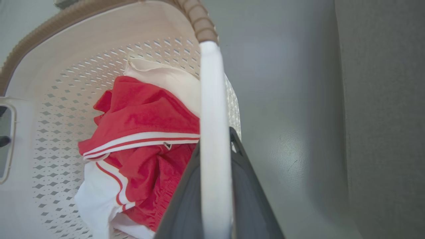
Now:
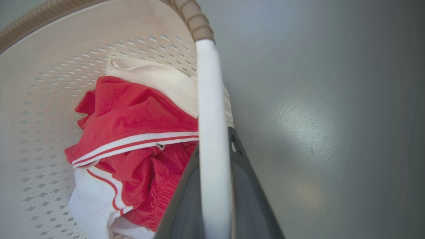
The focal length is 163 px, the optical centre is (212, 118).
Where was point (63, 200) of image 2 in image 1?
hidden
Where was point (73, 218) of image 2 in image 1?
hidden
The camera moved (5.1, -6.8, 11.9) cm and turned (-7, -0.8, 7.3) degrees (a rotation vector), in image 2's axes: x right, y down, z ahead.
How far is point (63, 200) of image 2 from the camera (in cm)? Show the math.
In image 1: hidden, so can't triangulate
Depth ≈ 19.8 cm
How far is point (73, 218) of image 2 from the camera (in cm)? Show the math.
In image 1: hidden, so can't triangulate
Depth ≈ 19.3 cm
